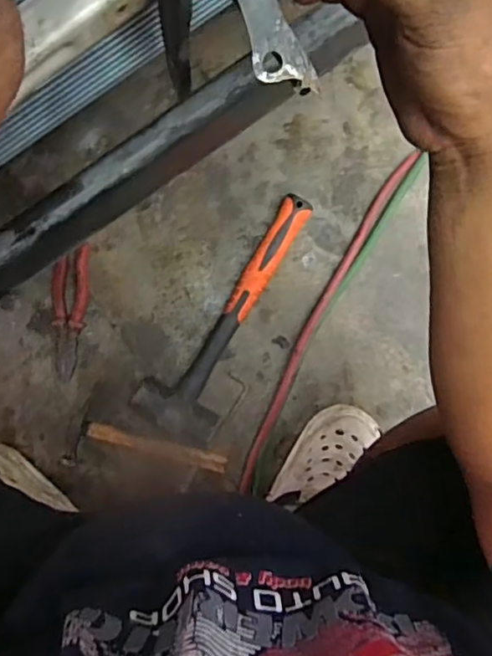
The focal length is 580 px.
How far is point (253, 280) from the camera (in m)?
0.827
